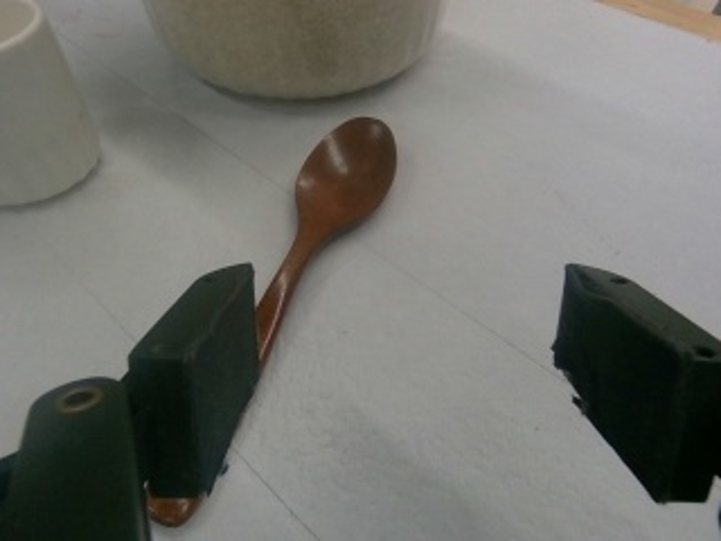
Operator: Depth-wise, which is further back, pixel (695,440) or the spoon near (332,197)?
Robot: spoon near (332,197)
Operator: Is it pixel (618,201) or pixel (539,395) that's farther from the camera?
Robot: pixel (618,201)
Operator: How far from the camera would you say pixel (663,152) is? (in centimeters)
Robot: 25.0
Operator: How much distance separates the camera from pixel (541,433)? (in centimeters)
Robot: 15.9
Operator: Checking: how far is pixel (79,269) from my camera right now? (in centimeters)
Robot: 19.7
